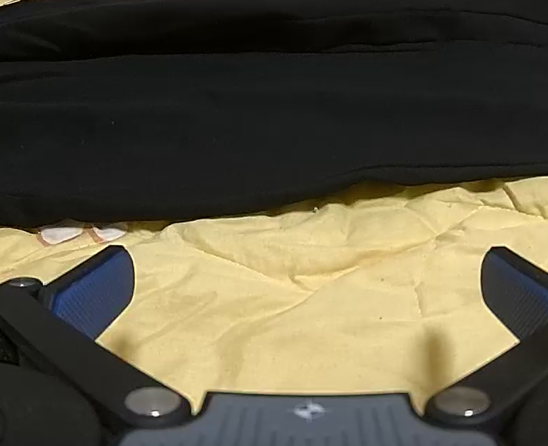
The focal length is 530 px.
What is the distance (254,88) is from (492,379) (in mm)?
262

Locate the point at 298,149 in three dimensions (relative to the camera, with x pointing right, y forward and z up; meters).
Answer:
(0.012, 0.256, 0.036)

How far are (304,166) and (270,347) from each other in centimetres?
9.6

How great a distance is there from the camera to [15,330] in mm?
76

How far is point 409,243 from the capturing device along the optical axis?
0.213 metres

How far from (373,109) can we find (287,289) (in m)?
0.125

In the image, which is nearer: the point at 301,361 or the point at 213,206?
the point at 301,361

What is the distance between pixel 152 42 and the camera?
13.72 inches

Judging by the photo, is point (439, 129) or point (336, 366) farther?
point (439, 129)

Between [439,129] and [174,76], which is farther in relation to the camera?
[174,76]

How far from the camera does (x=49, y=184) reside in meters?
0.250

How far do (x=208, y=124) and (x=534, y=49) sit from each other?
0.755 feet

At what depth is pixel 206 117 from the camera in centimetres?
28.3

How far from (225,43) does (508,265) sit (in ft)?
0.918

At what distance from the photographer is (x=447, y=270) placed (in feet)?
0.644

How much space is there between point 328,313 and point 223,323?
0.038 meters

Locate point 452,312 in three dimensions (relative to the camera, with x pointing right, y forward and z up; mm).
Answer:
(64, 181, -34)

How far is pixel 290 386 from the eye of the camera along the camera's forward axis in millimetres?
168

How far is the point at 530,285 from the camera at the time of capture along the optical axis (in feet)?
0.336

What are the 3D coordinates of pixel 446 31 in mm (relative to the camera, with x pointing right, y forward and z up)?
(121, 337, 133)

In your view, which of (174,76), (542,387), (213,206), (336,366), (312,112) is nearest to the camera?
(542,387)

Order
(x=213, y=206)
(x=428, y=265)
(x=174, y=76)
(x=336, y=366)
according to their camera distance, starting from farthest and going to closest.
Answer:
(x=174, y=76) > (x=213, y=206) > (x=428, y=265) > (x=336, y=366)

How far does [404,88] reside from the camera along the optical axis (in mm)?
290
